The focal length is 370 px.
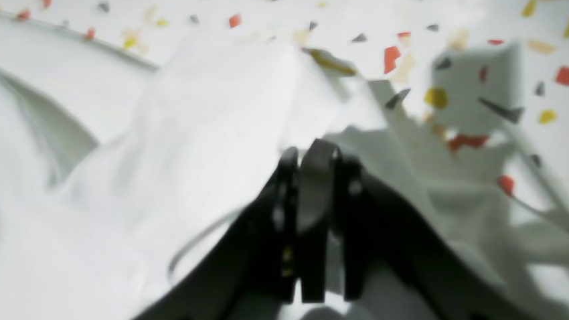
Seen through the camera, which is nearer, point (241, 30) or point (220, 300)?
point (220, 300)

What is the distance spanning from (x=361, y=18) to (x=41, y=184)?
0.217 metres

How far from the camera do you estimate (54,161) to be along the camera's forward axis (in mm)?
240

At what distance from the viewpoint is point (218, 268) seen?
71 mm

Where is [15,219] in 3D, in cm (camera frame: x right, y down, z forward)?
(-16.9, 3.9, 25.0)

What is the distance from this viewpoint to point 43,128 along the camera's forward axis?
24.3 centimetres

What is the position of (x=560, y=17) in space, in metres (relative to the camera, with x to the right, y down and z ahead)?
(0.141, -0.073, 0.176)

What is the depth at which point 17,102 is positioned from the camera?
0.821 feet

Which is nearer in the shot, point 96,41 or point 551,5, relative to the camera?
point 551,5

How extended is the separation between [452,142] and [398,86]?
0.139 feet

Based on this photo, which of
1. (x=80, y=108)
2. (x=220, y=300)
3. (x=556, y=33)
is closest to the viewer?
(x=220, y=300)

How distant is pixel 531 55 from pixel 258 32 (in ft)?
0.489

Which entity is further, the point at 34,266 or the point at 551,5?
the point at 34,266

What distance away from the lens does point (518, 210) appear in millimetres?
176

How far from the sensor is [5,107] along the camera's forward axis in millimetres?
253

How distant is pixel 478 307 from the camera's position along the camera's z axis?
56 mm

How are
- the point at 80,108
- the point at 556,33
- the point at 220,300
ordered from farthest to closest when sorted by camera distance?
the point at 80,108 → the point at 556,33 → the point at 220,300

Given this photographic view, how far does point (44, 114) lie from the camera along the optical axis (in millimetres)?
245

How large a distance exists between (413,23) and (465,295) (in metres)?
0.174

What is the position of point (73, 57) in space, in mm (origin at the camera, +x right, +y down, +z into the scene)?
(-129, -63, 247)

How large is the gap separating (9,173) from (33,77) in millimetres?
62

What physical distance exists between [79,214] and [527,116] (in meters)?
0.260

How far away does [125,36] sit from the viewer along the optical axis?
24.1 centimetres
